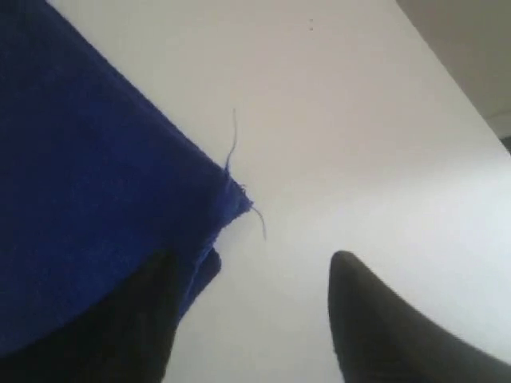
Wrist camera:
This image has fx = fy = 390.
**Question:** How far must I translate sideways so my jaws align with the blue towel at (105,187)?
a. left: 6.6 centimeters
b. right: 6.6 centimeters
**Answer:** a

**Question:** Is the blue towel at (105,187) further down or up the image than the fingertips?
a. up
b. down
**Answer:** a

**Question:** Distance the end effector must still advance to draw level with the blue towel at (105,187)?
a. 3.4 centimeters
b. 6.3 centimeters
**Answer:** b

